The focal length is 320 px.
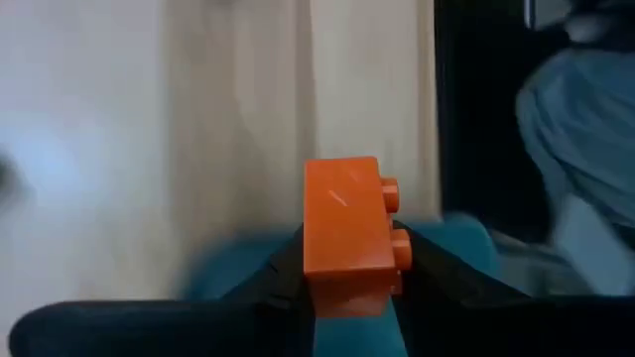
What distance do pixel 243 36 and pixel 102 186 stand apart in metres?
0.132

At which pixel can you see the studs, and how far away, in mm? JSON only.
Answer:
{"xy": [390, 193], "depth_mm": 87}

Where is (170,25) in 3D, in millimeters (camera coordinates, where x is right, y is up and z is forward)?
(-95, 99, 200)

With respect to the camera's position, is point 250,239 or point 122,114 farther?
point 250,239

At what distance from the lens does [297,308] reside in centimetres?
5.9

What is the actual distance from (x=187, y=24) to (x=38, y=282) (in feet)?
0.572

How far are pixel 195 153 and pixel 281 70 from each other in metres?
0.085

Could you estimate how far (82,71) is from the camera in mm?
181

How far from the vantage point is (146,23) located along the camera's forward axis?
195 mm

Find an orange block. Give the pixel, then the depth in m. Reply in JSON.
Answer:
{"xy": [346, 233], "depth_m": 0.077}

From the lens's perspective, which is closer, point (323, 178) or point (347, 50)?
point (323, 178)

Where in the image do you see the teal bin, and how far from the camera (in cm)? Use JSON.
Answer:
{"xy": [466, 247], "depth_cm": 22.0}

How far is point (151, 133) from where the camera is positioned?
0.649 ft

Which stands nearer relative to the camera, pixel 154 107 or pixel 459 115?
pixel 154 107

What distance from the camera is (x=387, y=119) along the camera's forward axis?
27.7 centimetres

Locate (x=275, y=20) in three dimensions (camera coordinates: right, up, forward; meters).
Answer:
(-0.032, 0.117, 0.230)

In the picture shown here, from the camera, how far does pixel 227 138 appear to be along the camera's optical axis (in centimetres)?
21.8

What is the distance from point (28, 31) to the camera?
171mm

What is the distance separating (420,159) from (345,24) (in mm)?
133

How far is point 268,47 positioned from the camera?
0.750 ft
